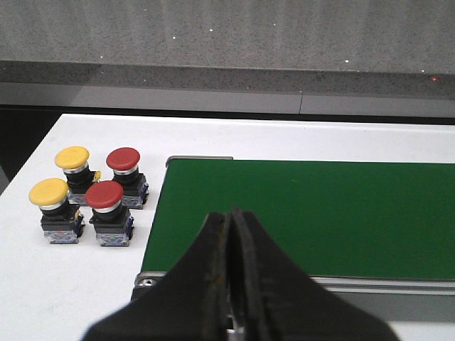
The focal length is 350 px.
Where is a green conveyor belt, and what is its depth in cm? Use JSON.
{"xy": [350, 219], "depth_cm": 34.2}
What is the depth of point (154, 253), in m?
0.316
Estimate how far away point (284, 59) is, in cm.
55.9
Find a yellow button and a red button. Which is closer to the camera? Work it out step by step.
Yellow button: pixel (47, 192), depth: about 36.3 cm
Red button: pixel (122, 159), depth: about 40.4 cm
Depths: 36.3 < 40.4
Answer: yellow button
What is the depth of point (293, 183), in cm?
38.2
